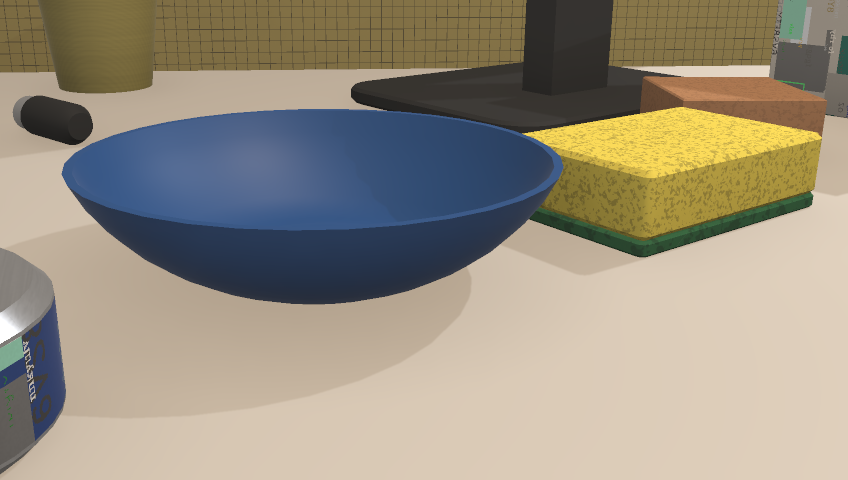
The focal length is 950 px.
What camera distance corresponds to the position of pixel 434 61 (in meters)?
1.039

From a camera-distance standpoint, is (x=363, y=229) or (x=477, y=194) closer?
(x=363, y=229)

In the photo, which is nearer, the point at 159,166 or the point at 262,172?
the point at 159,166

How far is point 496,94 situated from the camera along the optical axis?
59.8 centimetres

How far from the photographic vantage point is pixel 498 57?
1048mm

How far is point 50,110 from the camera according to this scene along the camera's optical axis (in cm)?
48.8

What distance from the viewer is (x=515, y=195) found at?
13.11 inches

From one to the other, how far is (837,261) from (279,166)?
0.700 ft

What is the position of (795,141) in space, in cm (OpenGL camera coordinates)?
(15.0, 4.0, -38.5)

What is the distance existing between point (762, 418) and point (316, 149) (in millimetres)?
217

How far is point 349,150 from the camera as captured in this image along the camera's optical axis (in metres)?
0.389

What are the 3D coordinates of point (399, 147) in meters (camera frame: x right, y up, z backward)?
(-0.010, 0.037, -0.385)

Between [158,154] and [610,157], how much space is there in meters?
0.168

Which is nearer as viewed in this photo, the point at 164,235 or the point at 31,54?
the point at 164,235

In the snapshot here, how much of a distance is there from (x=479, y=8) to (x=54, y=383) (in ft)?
2.858

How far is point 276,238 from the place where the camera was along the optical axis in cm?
24.5

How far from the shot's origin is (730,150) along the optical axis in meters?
0.364
